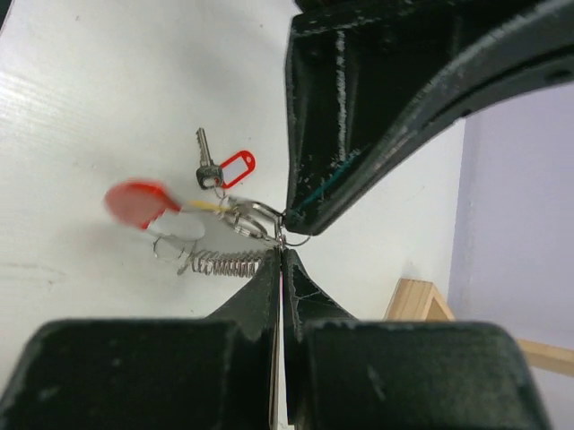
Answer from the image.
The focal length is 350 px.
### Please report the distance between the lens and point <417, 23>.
About 4.5 inches.

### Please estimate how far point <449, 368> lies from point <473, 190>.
About 29.8 inches.

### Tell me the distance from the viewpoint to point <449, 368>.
About 1.2 inches.

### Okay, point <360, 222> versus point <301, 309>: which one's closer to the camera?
Point <301, 309>.

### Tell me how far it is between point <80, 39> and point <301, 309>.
About 10.0 inches.

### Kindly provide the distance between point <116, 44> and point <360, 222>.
About 13.0 inches.

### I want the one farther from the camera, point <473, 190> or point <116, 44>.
Point <473, 190>.

